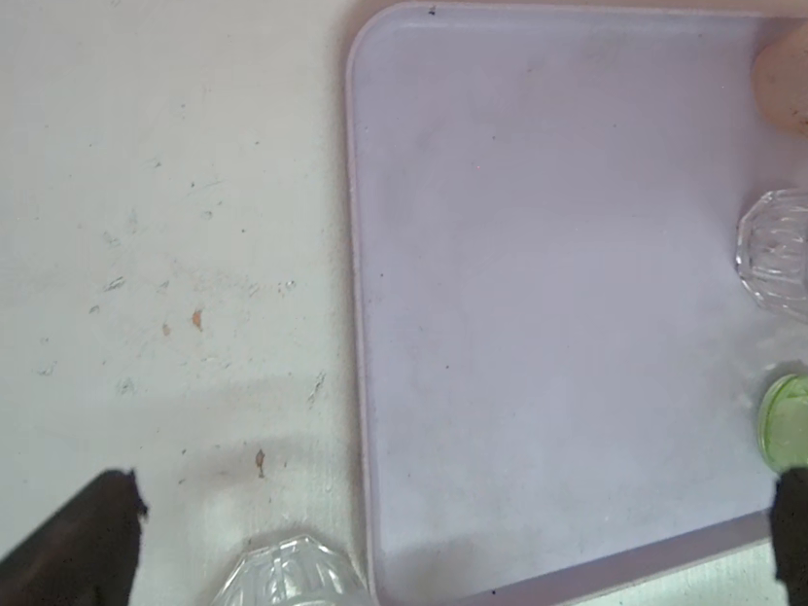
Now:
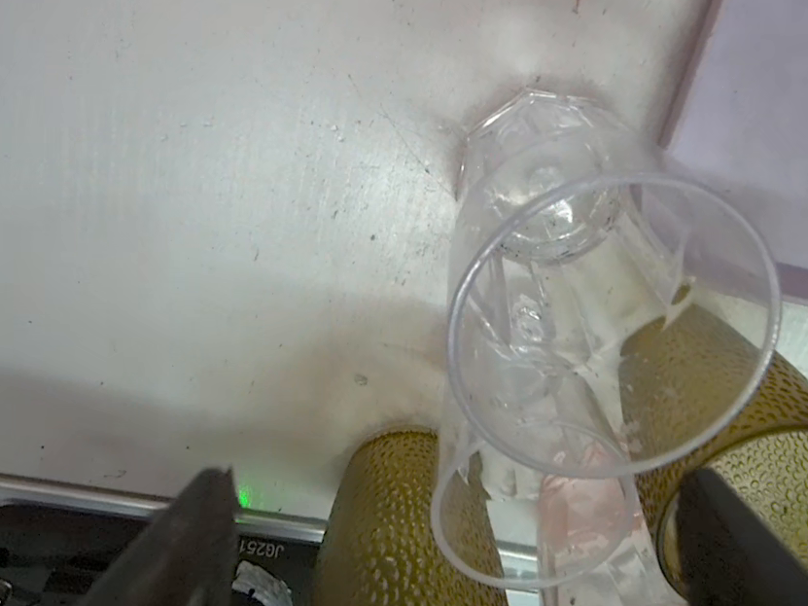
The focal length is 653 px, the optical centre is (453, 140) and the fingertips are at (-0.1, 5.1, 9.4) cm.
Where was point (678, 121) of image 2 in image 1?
[371, 526]
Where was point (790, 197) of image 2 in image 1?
[489, 531]
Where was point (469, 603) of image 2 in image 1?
out of view
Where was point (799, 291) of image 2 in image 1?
[530, 605]
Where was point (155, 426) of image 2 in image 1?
out of view
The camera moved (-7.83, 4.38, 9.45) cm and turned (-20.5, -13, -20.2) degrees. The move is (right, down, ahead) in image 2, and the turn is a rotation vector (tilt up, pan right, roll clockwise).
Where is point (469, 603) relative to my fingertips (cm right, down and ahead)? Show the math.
Same point in image 1: out of view, so can't triangulate
Depth ≈ 21.9 cm
Right of the camera ≈ 0.5 cm
Down from the camera ≈ 14.5 cm
From the fingertips = (right, down, depth) − fingertips = (0.5, 14.5, 21.9) − (-0.1, 5.1, 9.4) = (0.6, 9.4, 12.5) cm
Would the fingertips close on that exact spot? no
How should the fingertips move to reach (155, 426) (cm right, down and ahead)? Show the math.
Same point in image 1: out of view, so can't triangulate
Depth ≈ 26.8 cm
Right of the camera ≈ -12.3 cm
Down from the camera ≈ 11.0 cm
From the fingertips = (right, down, depth) − fingertips = (-12.3, 11.0, 26.8) − (-0.1, 5.1, 9.4) = (-12.2, 5.9, 17.4) cm
Would the fingertips close on that exact spot? no
